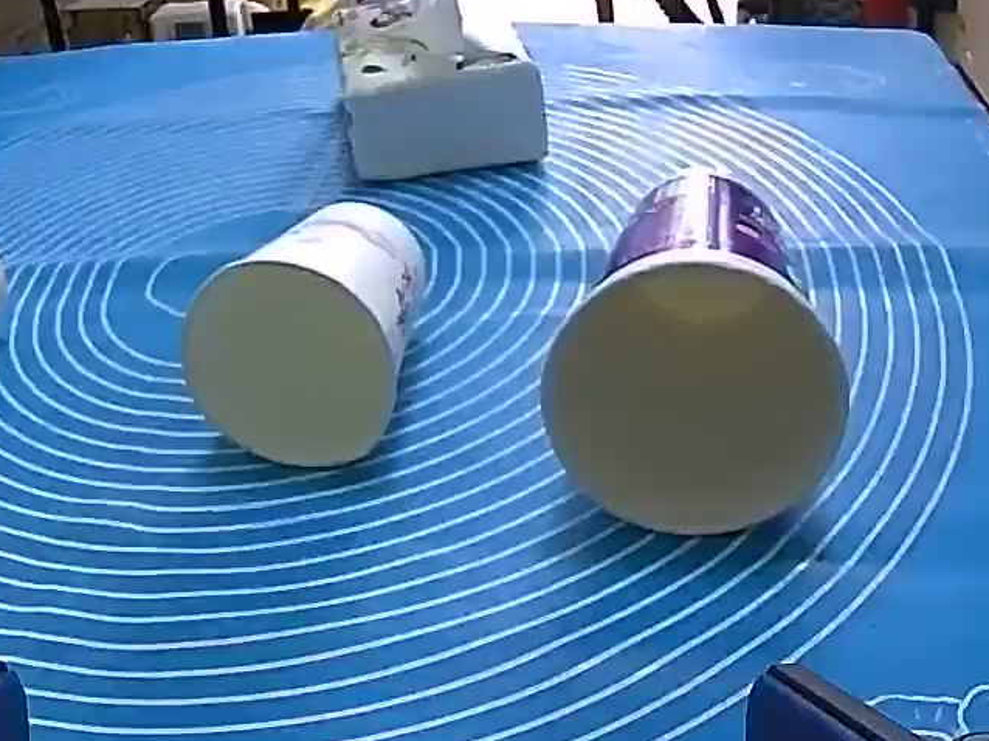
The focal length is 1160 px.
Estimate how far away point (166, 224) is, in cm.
51.4
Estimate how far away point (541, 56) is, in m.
0.648
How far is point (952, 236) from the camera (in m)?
0.434
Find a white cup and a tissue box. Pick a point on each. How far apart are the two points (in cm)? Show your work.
White cup: pixel (296, 337), depth ≈ 33.1 cm
Tissue box: pixel (408, 127), depth ≈ 50.5 cm
Difference in the image plane ≈ 10.9 cm
Depth difference = 50.5 − 33.1 = 17.4 cm
Total distance = √(difference in the image plane² + depth difference²) = √(10.9² + 17.4²) = 20.5 cm
